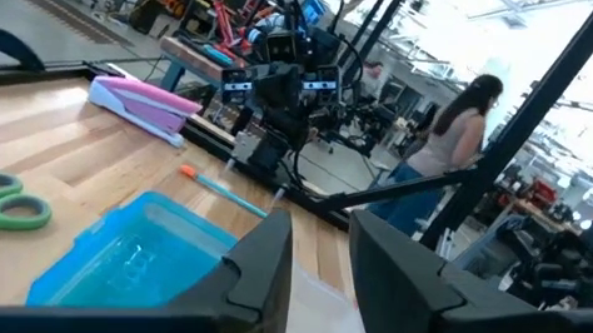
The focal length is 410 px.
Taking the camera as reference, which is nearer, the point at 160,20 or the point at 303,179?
the point at 303,179

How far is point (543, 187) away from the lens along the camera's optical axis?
3.643m

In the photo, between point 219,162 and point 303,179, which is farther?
point 303,179

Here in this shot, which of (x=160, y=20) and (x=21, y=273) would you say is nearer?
(x=21, y=273)

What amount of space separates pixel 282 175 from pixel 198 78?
3.544 ft

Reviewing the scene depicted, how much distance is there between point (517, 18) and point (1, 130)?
4402 mm

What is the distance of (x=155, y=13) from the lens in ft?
12.765

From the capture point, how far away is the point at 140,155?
1.859ft

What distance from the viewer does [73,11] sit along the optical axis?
12.053ft

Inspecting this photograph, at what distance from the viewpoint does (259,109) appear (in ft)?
2.160

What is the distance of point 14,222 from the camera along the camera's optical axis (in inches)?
12.61

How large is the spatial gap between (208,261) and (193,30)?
3446 mm

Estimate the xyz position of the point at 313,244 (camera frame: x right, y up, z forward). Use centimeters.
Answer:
(2.6, -12.2, 63.6)

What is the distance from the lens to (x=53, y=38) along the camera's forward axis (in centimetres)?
280.6

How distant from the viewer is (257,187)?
707mm

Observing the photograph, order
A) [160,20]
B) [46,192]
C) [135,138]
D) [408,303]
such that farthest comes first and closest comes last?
[160,20] → [135,138] → [46,192] → [408,303]

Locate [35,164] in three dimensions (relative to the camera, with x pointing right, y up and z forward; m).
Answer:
(-0.271, 0.002, 0.413)

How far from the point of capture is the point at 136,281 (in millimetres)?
347

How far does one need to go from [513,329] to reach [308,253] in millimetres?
566

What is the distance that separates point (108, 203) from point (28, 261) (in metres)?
0.127

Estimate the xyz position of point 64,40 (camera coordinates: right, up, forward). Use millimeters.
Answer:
(-1709, 925, 2918)

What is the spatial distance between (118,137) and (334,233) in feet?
1.290

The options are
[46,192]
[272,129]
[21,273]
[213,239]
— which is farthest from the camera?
[272,129]
